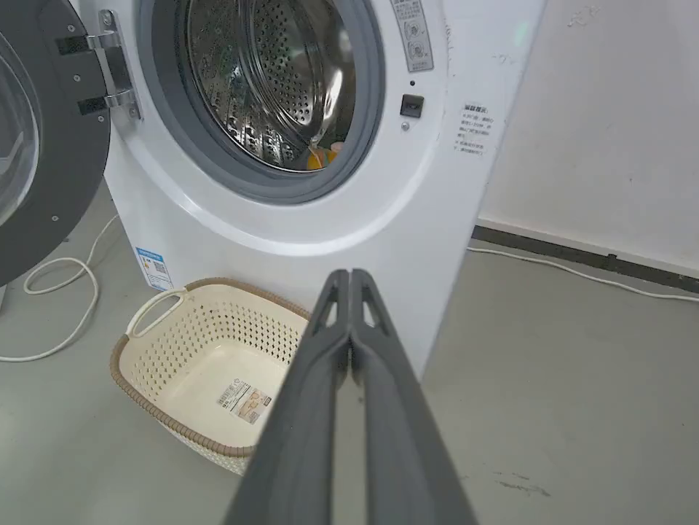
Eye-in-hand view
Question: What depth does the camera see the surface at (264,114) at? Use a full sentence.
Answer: The estimated depth of the surface at (264,114) from the camera is 83.2 centimetres.

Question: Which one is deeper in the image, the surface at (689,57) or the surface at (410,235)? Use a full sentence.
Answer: For the surface at (410,235) versus the surface at (689,57), the deeper object is the surface at (689,57).

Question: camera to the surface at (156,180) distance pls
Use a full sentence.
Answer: Relative to the camera, the surface at (156,180) sits at a depth of 57.0 centimetres.

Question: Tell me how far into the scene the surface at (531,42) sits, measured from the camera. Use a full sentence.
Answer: The camera sees the surface at (531,42) at a depth of 29.9 centimetres.

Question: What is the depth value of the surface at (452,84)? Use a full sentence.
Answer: The surface at (452,84) sits 33.9 centimetres from the camera.

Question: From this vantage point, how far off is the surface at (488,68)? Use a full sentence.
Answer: The camera sees the surface at (488,68) at a depth of 32.2 centimetres.

